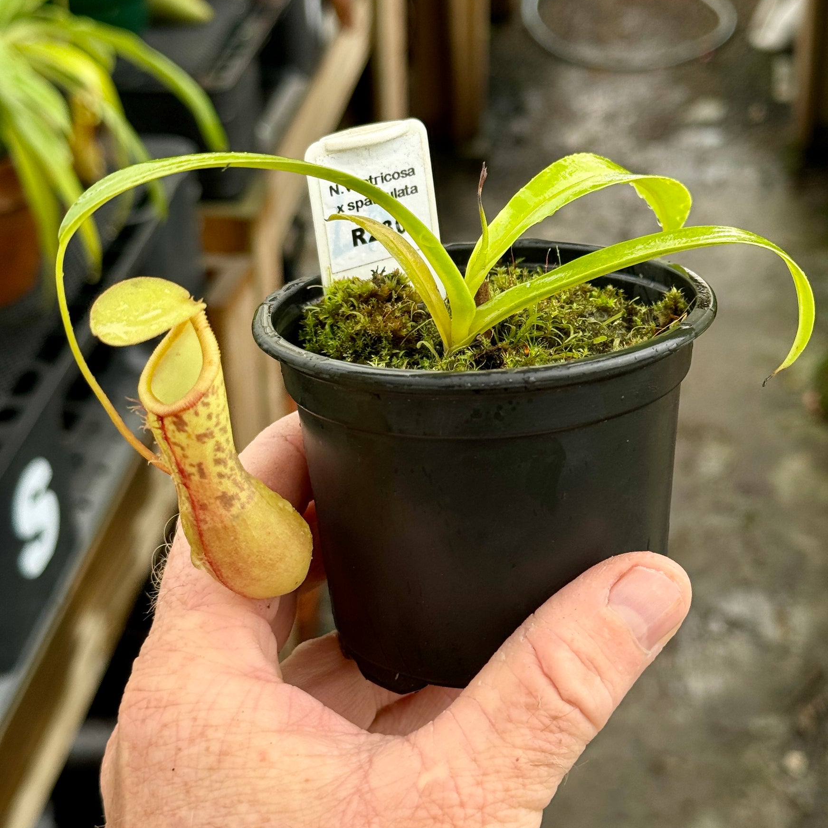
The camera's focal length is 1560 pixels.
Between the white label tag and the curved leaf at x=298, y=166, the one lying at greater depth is the white label tag.
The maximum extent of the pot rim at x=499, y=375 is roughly 9.1 cm.
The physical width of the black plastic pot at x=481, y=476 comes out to 10.3 cm.
